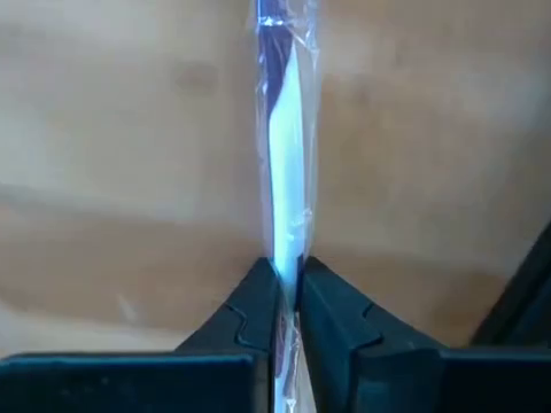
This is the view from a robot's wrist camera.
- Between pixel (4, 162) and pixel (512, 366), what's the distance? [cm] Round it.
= 10
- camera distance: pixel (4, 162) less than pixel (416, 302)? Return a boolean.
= True
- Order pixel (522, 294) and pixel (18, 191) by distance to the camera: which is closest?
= pixel (18, 191)
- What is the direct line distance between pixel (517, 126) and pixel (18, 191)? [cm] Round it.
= 12
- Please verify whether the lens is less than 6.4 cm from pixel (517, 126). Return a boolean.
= False
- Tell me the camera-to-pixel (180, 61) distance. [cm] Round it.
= 8
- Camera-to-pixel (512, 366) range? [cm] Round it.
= 4
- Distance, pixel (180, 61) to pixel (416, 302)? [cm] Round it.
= 9
